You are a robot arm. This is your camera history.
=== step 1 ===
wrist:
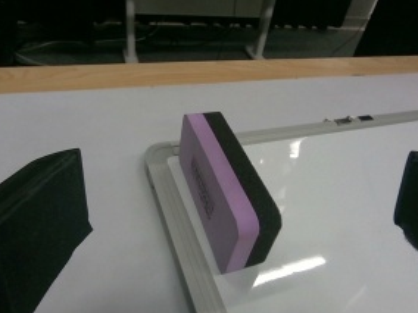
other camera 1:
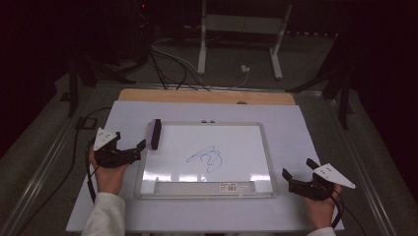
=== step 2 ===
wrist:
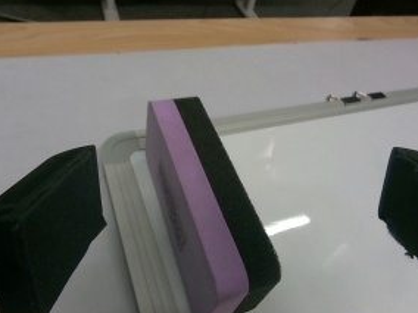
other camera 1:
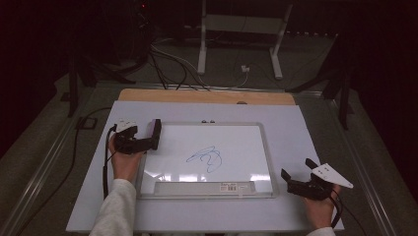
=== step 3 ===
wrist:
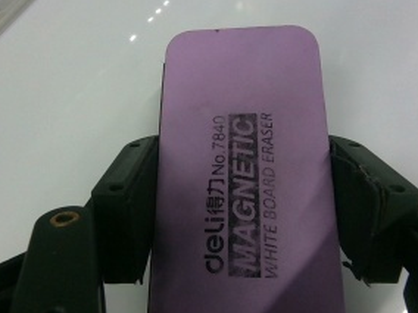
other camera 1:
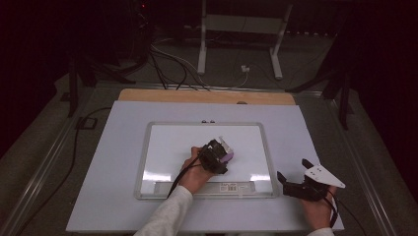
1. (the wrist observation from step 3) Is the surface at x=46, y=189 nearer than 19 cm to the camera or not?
yes
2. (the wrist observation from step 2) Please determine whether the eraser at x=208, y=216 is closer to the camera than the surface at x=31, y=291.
no
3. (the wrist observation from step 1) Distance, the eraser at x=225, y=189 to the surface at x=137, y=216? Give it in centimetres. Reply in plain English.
They're about 8.4 cm apart.
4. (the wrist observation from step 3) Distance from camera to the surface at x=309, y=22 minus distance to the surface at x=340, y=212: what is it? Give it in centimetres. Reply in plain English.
Looks like 5.7 cm.
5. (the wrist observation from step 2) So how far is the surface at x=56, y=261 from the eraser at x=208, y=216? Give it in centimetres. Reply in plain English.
Around 6.6 cm.
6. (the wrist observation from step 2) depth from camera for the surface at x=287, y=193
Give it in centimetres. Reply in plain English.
Estimated at 20.8 cm.
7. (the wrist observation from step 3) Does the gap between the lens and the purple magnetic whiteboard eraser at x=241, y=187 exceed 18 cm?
no
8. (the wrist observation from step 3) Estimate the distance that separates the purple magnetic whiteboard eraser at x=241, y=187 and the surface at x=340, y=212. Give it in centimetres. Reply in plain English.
It comes to 2.5 cm.
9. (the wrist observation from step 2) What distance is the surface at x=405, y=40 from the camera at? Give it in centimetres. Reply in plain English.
Close to 41.6 cm.
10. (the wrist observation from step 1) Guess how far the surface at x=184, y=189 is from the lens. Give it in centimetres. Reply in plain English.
Depth: 24.6 cm.
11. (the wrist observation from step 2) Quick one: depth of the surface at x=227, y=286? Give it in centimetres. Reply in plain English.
Estimated at 11.5 cm.
